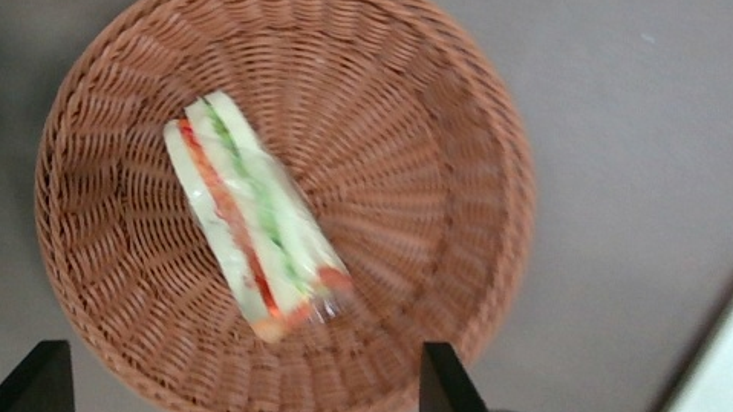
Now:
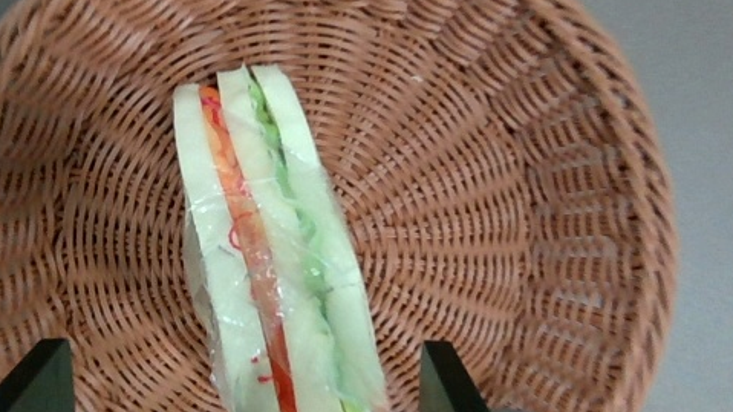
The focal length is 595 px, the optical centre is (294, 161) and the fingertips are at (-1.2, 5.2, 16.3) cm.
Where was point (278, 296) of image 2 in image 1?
[250, 238]
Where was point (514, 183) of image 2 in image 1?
[435, 152]
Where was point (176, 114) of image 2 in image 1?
[167, 141]
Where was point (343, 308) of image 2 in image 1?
[287, 235]
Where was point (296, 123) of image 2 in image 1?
[241, 127]
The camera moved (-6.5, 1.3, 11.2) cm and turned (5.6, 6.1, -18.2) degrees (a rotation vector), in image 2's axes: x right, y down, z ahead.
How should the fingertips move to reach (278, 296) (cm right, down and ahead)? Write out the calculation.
In image 1: (250, 238)
Lens distortion: small
Without the rotation = (250, 238) rotated by (-5.6, -6.1, 18.2) degrees = (153, 270)
Parallax in x = 153 - 278 = -125 px
Pixels from centre = 153 - 294 = -141 px
Depth = (focal length × move right - pixels from centre × move ahead) / parallax = (595 × (-6.5) - (-141) × 11.2) / (-125) = (-3867.5 - (-1579.2)) / (-125) = -2288.3 / (-125) = 18.3 cm
Right of the camera = (x - centre x) × depth / focal length = (278 - 294) × 18.3 / 595 = -0.5 cm
Down from the camera = (y - centre y) × depth / focal length = (296 - 161) × 18.3 / 595 = 4.2 cm
From the fingertips = (right, down, depth) - fingertips = (-0.5, 4.2, 18.3) - (-1.2, 5.2, 16.3) = (0.7, -1.0, 2.0) cm
Between the fingers? no
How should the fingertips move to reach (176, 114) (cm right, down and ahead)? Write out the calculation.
In image 1: (167, 141)
Lens distortion: small
Without the rotation = (167, 141) rotated by (-5.6, -6.1, 18.2) degrees = (104, 149)
Parallax in x = 104 - 176 = -72 px
Pixels from centre = 104 - 294 = -190 px
Depth = (focal length × move right - pixels from centre × move ahead) / parallax = (595 × (-6.5) - (-190) × 11.2) / (-72) = (-3867.5 - (-2128)) / (-72) = -1739.5 / (-72) = 24.2 cm
Right of the camera = (x - centre x) × depth / focal length = (176 - 294) × 24.2 / 595 = -4.8 cm
Down from the camera = (y - centre y) × depth / focal length = (114 - 161) × 24.2 / 595 = -1.9 cm
From the fingertips = (right, down, depth) - fingertips = (-4.8, -1.9, 24.2) - (-1.2, 5.2, 16.3) = (-3.6, -7.1, 7.9) cm
Between the fingers? no
